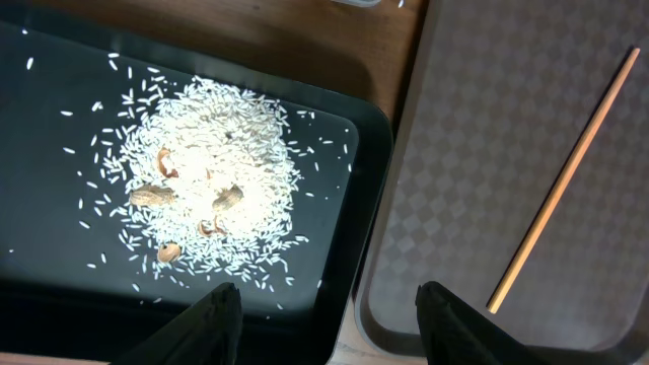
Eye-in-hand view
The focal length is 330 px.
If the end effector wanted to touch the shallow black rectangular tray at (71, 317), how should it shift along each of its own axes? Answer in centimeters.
16.5 cm left; 9.9 cm down; 8.0 cm forward
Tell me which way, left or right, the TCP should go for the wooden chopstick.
right
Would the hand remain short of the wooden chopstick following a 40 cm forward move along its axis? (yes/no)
no
